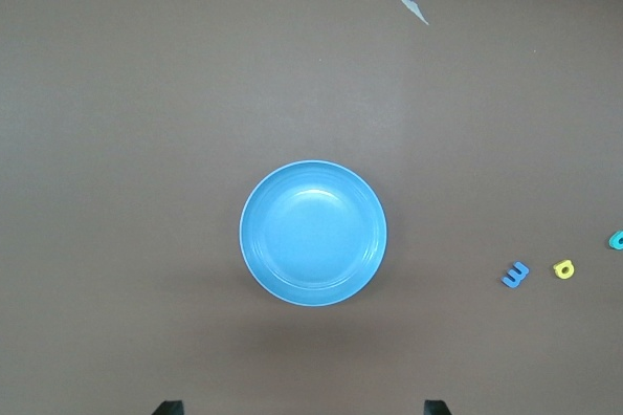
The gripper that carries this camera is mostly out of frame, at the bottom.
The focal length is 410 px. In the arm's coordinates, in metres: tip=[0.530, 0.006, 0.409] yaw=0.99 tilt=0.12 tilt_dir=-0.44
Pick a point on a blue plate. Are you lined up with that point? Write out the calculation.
Blue plate: at (312, 233)
Going straight down, the gripper lands at: (318, 240)
Gap right in the image ≈ -0.008 m
Gap up in the image ≈ 0.012 m
Image right, in the arm's axes = (cos(yaw), sin(yaw)) = (cos(0.99), sin(0.99)) = (0.549, 0.836)
Image up, in the arm's axes = (-sin(yaw), cos(yaw)) = (-0.836, 0.549)
Move = gap right × image right + gap up × image up = -0.008 × (0.549, 0.836) + 0.012 × (-0.836, 0.549) = (-0.014, 0.000) m
New position = tip + move = (0.530, 0.006) + (-0.014, 0.000) = (0.516, 0.006) m
Distance to move = √((-0.014)² + 0.000²) = 0.014 m
Lined up (within 0.02 m)? 0.014 < 0.02, so yes
